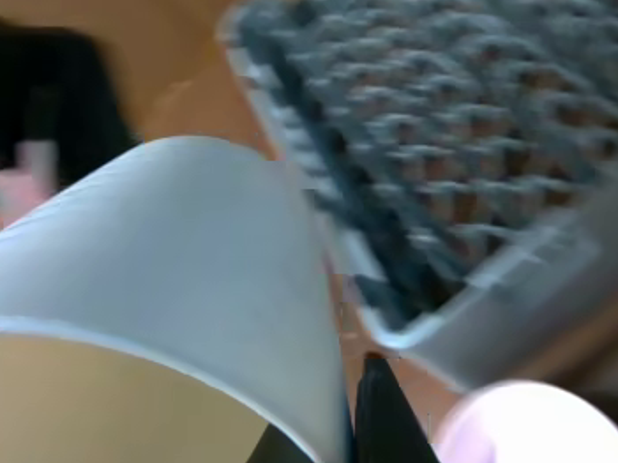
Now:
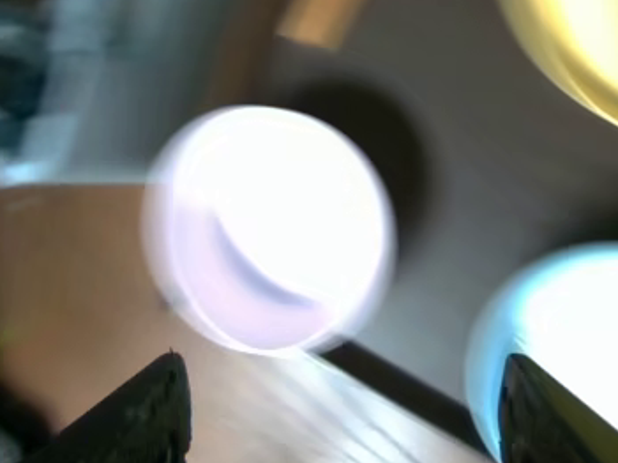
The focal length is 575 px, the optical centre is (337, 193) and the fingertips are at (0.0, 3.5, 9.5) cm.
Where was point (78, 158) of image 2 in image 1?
[425, 347]
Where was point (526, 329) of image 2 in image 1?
out of view
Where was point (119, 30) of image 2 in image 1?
[508, 283]
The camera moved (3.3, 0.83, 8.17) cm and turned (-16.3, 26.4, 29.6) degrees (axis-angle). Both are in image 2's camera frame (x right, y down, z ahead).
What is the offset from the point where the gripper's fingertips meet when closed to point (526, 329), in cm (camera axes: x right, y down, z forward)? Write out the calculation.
Same point in image 1: out of view, so can't triangulate
Depth ≈ 27.8 cm
Right of the camera = (x − centre x) × depth / focal length = (526 − 337) × 27.8 / 575 = 9.1 cm
Down from the camera = (y − centre y) × depth / focal length = (329 − 193) × 27.8 / 575 = 6.6 cm
Offset = (right, down, depth) − fingertips = (9.1, 6.6, 27.8) − (0.0, 3.5, 9.5) = (9.1, 3.1, 18.3) cm
Between the fingers? no
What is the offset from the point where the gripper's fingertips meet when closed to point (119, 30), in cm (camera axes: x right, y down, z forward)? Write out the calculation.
Same point in image 1: (508, 283)
Lens distortion: small
With the camera's turn undone = (508, 283) rotated by (16.3, -26.4, -29.6) degrees = (227, 96)
Parallax in x = 227 − 119 = 108 px
Pixels from centre = 227 − 337 = -110 px
Depth = (focal length × move right − pixels from centre × move ahead) / parallax = (575 × 3.3 − (-110) × 8.17) / 108 = (1897.5 − (-898.7)) / 108 = 2796.2 / 108 = 25.9 cm
Right of the camera = (x − centre x) × depth / focal length = (119 − 337) × 25.9 / 575 = -9.8 cm
Down from the camera = (y − centre y) × depth / focal length = (30 − 193) × 25.9 / 575 = -7.3 cm
Offset = (right, down, depth) − fingertips = (-9.8, -7.3, 25.9) − (0.0, 3.5, 9.5) = (-9.8, -10.8, 16.4) cm
Between the fingers? no
